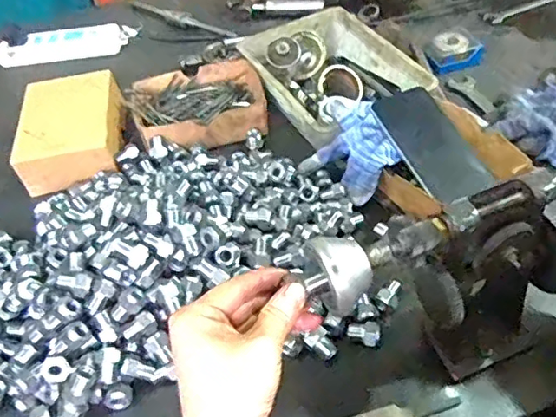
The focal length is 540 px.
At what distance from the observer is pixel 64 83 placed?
75.3 cm

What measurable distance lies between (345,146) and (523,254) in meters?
0.252

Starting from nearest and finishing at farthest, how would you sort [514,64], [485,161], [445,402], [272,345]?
[272,345] → [445,402] → [485,161] → [514,64]

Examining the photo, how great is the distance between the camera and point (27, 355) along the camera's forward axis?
487 mm

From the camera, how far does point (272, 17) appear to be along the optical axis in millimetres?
973

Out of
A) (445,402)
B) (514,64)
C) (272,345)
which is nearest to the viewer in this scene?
(272,345)

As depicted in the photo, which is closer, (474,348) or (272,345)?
(272,345)

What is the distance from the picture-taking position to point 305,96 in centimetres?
76.0

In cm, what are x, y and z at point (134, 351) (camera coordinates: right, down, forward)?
(-12.8, 12.7, 48.1)

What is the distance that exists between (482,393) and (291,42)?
51.8 cm

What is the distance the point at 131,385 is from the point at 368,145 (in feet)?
1.166

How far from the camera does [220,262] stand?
50.5 centimetres

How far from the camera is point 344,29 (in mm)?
813

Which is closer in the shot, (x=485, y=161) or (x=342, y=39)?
(x=485, y=161)

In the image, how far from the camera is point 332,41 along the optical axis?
854 mm

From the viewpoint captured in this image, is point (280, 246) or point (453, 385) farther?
point (280, 246)

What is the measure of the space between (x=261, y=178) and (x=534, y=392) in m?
0.346

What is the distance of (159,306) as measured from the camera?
0.491m

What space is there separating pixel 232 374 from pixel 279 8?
0.807 metres

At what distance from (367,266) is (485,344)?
0.200m

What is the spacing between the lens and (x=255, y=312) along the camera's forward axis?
0.356 meters

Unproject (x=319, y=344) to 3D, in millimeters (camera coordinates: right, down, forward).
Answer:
(38, 123, 489)

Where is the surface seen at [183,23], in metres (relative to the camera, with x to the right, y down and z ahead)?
(-0.164, -0.321, 0.962)
